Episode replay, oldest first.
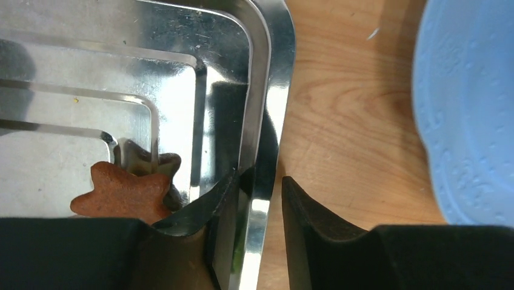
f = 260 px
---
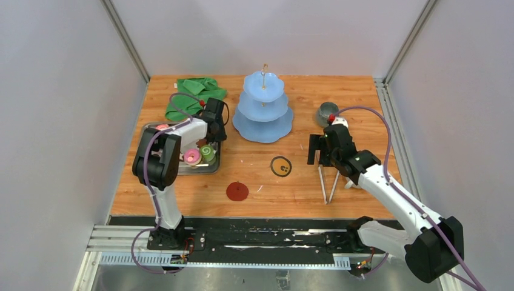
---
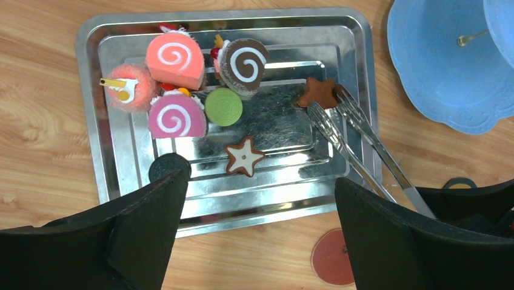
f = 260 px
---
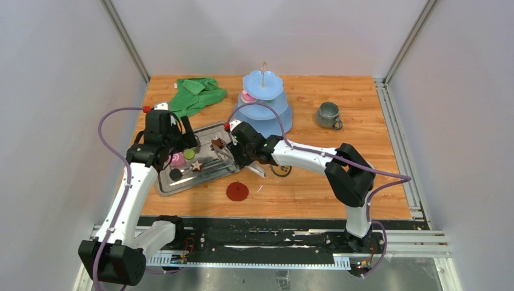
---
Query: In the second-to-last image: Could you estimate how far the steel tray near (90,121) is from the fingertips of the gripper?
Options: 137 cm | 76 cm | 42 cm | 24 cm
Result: 24 cm
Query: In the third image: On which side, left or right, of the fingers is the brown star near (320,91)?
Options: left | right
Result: right
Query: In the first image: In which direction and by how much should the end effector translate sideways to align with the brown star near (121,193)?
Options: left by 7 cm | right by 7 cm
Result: left by 7 cm
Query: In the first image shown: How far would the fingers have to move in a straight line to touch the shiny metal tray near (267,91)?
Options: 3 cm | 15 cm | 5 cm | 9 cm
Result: 5 cm
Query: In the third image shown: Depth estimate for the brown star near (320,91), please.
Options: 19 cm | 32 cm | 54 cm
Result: 32 cm
